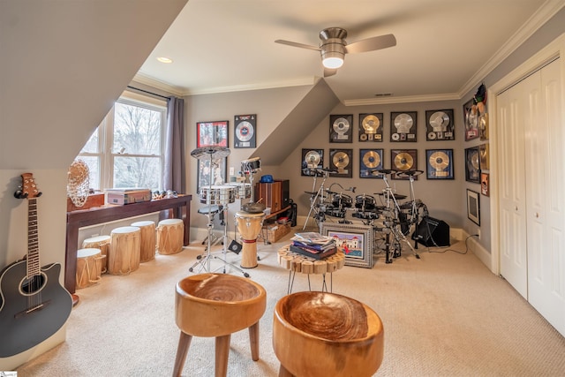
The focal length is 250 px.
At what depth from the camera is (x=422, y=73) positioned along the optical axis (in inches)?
141

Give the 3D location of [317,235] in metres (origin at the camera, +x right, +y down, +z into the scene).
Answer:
(0.28, 0.38, 2.06)

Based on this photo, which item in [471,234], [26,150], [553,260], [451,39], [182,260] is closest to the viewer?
[26,150]

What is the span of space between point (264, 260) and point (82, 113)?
2.57 metres

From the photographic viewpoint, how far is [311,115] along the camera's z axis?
15.5 ft

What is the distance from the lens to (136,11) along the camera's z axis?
1.47 metres

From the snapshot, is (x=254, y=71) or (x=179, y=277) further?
(x=254, y=71)

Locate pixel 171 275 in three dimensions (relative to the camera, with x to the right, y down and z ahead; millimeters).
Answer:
(-1288, 1006, 2963)

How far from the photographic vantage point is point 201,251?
12.5 feet

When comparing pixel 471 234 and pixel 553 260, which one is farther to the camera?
pixel 471 234

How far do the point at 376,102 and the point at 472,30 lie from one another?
8.32ft

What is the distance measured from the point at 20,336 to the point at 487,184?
4621 millimetres

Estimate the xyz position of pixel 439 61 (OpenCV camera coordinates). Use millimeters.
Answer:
(1949, -1581, 3170)

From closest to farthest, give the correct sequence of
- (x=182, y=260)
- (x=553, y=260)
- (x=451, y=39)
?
(x=553, y=260) < (x=451, y=39) < (x=182, y=260)

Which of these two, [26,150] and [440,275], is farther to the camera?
[440,275]

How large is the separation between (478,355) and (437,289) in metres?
1.04

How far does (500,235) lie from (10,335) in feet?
14.5

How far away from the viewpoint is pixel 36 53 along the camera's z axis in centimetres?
128

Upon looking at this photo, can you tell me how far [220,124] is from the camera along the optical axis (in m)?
4.23

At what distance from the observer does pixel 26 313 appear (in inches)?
61.5

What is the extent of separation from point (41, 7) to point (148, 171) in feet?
10.4

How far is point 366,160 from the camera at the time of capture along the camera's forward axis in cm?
515

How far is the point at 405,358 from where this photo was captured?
1.68 meters
